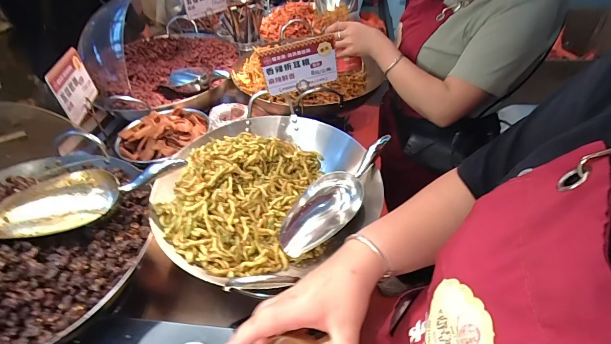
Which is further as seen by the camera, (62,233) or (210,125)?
(210,125)

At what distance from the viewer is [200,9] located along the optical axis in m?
0.795

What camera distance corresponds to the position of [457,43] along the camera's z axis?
0.577 metres

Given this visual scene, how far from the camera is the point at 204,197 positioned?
20.40 inches

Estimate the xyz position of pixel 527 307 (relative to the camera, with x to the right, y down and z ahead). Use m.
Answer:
(0.133, 0.081, 0.196)

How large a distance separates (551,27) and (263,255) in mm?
579

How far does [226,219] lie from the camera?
0.519 m

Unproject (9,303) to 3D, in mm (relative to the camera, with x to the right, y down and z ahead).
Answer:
(-359, 159, 399)

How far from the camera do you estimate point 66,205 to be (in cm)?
48.7

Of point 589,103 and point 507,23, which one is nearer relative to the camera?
point 589,103

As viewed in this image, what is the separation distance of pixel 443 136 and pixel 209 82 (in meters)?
0.530

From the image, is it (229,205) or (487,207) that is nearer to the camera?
(487,207)

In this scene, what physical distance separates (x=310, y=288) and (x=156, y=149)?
46.4 cm

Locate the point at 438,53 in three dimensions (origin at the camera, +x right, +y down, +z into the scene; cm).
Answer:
(24.3, -21.6, 59.9)

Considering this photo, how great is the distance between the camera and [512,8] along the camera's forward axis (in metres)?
0.493

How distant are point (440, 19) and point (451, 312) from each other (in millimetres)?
525

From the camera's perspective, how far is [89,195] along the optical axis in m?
0.500

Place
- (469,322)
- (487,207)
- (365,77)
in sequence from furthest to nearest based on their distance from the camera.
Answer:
(365,77) → (487,207) → (469,322)

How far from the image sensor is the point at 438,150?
0.748m

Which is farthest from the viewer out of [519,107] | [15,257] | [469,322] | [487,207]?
[519,107]

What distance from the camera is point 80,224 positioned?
46.7cm

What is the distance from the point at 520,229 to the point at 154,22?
1.856 m

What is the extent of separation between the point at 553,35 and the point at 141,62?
0.844 m
